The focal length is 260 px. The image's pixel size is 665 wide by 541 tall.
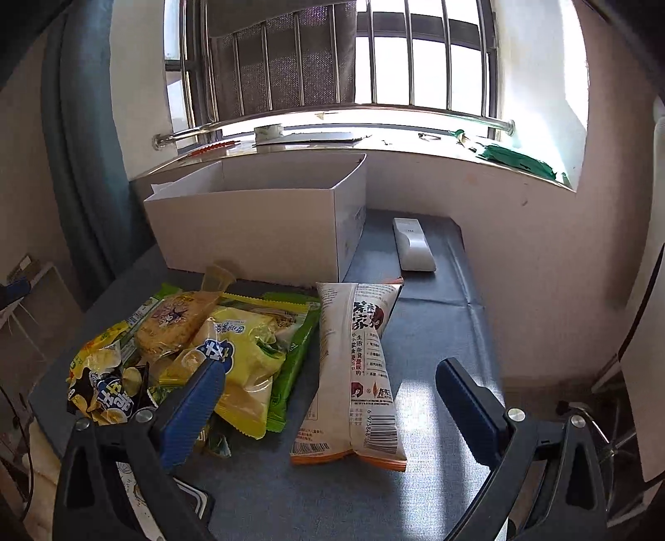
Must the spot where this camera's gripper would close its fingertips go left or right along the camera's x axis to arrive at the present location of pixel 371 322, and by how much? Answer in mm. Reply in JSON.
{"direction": "right", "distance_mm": 29}

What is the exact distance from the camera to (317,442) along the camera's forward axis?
0.14 m

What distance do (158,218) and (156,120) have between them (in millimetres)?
721

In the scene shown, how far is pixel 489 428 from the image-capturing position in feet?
0.20

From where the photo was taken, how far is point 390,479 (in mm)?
136

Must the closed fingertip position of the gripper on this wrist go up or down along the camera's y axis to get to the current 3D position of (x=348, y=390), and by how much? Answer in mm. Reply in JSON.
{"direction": "down", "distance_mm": 27}

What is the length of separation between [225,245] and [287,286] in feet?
0.30

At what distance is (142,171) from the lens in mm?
641

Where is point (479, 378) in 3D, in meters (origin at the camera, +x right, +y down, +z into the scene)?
(0.135, 0.082, 0.189)

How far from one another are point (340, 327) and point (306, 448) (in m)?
0.09

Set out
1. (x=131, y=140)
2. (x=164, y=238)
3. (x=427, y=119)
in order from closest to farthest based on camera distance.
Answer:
(x=164, y=238) → (x=131, y=140) → (x=427, y=119)

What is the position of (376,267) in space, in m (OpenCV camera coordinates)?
(0.063, -0.025, 0.327)

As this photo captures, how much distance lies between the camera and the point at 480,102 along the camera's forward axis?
1.895 feet

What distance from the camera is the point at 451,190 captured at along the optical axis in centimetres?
41.9

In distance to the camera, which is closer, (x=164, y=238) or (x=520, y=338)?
(x=164, y=238)

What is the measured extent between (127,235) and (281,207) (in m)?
0.64

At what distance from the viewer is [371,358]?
15.7cm

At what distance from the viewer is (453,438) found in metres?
0.15

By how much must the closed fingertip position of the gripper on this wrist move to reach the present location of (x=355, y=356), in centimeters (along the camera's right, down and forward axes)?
(1.7, 0.7, 2.9)

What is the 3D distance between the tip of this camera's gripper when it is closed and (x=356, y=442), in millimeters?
62

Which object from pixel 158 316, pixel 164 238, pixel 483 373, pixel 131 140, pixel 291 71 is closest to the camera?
pixel 483 373

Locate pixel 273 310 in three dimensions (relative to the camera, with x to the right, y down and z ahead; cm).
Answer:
(-4.6, 2.0, 21.2)

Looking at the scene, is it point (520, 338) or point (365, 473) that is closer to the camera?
point (365, 473)

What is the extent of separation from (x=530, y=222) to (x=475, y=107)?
20.53 inches

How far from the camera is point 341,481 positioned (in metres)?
0.14

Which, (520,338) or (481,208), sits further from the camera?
(520,338)

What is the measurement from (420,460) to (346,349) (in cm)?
10.2
